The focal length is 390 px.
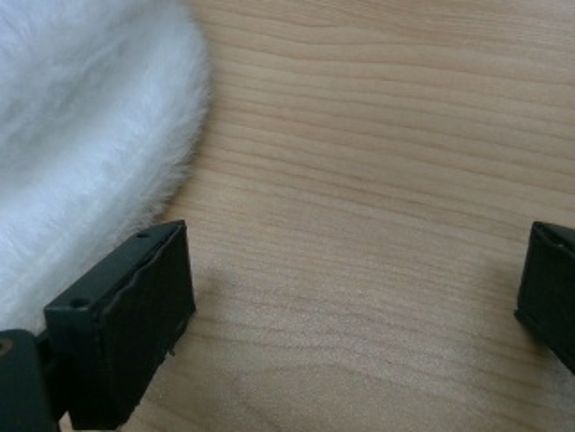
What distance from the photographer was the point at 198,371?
95 mm

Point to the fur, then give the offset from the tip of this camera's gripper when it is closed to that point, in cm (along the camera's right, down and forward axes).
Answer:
(49,135), offset (-7.8, -2.6, -0.9)

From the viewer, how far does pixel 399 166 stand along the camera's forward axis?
0.384 feet

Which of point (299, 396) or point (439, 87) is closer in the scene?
point (299, 396)

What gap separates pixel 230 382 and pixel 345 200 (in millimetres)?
57

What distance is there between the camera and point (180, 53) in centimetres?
12.4

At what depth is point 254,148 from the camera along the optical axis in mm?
125

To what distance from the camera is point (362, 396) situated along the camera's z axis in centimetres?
8.9

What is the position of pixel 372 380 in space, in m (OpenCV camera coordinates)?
(0.020, 0.039, 0.090)

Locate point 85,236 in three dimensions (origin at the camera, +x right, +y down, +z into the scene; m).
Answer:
(-0.049, 0.005, 0.100)

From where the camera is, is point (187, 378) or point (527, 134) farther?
point (527, 134)

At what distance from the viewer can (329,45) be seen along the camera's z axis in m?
0.144

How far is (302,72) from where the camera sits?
0.139 m

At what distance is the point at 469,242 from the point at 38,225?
0.360 ft

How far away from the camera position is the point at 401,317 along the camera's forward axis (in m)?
0.096

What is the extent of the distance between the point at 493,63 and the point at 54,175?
14.3 centimetres

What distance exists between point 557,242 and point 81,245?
106 mm
